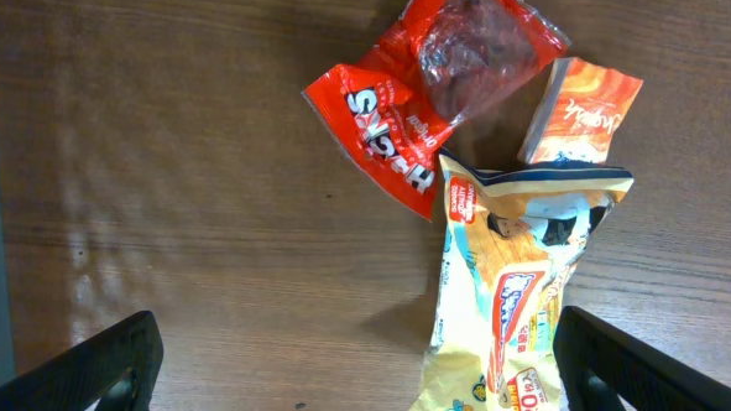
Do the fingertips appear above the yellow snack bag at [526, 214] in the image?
No.

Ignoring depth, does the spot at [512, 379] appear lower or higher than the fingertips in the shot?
The spot at [512, 379] is lower in the shot.

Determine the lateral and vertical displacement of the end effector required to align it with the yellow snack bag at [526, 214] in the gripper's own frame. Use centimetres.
Shift 10.2 centimetres right and 5.0 centimetres down.

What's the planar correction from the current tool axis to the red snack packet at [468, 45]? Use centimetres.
Shift 6.5 centimetres right and 4.4 centimetres up.

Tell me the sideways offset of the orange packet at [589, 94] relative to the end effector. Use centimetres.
My estimate is 14.7 centimetres right.

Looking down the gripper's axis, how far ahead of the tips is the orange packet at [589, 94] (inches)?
7.3 inches along the approach axis.

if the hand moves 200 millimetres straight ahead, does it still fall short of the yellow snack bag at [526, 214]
no

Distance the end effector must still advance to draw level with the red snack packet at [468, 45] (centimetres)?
Still 18.5 centimetres.

